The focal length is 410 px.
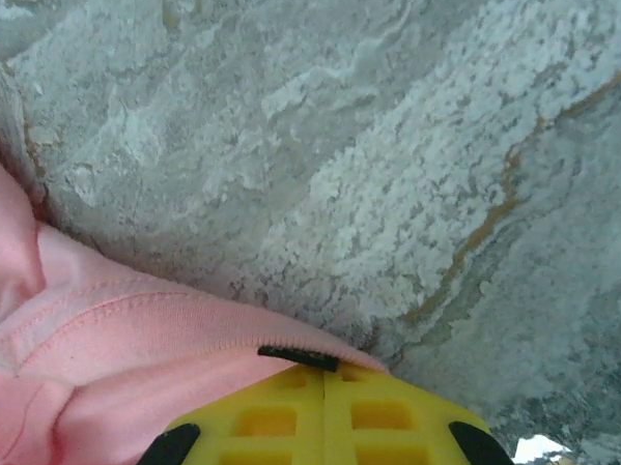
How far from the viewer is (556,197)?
0.229ft

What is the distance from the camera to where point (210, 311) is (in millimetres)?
96

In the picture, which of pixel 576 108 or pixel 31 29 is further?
pixel 31 29

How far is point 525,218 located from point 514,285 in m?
0.013

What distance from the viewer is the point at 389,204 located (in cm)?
8.3

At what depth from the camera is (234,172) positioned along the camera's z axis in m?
0.099

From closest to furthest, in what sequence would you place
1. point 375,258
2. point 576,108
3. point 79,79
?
1. point 576,108
2. point 375,258
3. point 79,79

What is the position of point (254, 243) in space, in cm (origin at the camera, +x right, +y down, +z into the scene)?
(-1.4, 0.3, 10.0)

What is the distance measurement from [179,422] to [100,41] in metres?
0.100

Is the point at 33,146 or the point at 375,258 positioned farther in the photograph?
the point at 33,146

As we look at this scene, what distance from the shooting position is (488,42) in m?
0.070

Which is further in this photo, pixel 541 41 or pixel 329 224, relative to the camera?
pixel 329 224

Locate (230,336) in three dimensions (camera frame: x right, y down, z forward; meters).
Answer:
(-0.018, 0.023, 0.092)

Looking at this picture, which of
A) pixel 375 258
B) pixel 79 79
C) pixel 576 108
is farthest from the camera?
pixel 79 79

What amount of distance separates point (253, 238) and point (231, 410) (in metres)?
0.042

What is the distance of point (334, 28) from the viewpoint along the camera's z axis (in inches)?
3.19

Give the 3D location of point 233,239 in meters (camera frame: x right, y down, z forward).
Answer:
(-0.019, 0.002, 0.103)

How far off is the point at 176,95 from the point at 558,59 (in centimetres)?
8.4

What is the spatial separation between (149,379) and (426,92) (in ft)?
0.328

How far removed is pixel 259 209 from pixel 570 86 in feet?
0.219

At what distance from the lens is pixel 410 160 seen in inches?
3.14

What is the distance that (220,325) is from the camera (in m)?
0.094

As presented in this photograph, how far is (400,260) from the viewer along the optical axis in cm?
8.5
